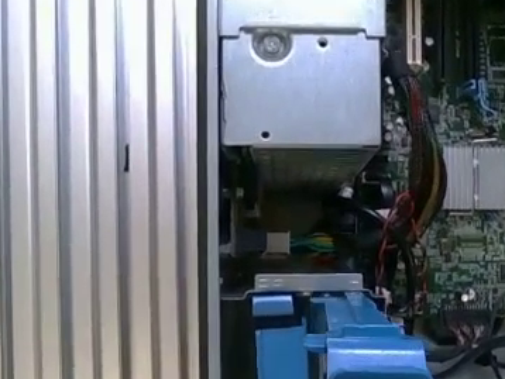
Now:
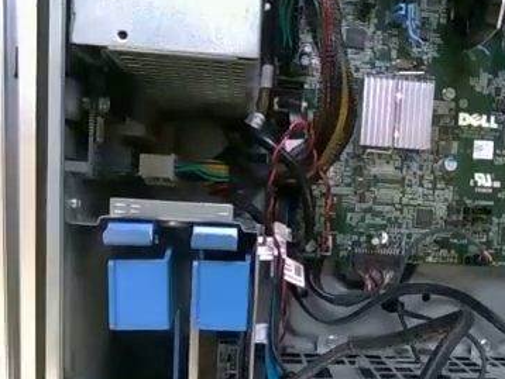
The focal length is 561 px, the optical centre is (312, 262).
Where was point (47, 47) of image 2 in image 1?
[205, 150]
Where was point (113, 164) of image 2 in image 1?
[247, 244]
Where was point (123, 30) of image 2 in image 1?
[266, 131]
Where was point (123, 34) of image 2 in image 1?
[266, 134]
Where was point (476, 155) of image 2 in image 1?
out of view
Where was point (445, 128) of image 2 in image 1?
out of view
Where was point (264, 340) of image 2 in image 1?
out of view
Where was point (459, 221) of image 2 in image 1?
out of view
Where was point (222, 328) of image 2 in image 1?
out of view
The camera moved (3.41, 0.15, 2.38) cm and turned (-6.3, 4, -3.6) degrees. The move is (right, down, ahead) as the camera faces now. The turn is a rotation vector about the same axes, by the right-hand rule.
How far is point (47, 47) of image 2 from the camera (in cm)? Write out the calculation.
Same point in image 1: (205, 150)
Lens distortion: small
With the camera's turn undone = (205, 150) rotated by (6.3, -4, 3.6) degrees = (170, 74)
Parallax in x = 170 - 47 = 123 px
Pixels from centre = 170 - 312 = -142 px
Depth = (focal length * move right - pixels from centre * move ahead) / parallax = (561 * 3.41 - (-142) * 2.38) / 123 = (1913.01 - (-337.96)) / 123 = 2250.97 / 123 = 18.3 cm
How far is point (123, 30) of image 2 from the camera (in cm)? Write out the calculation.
Same point in image 1: (266, 131)
Lens distortion: small
With the camera's turn undone = (266, 131) rotated by (6.3, -4, 3.6) degrees = (235, 59)
Parallax in x = 235 - 123 = 112 px
Pixels from centre = 235 - 312 = -77 px
Depth = (focal length * move right - pixels from centre * move ahead) / parallax = (561 * 3.41 - (-77) * 2.38) / 112 = (1913.01 - (-183.26)) / 112 = 2096.27 / 112 = 18.7 cm
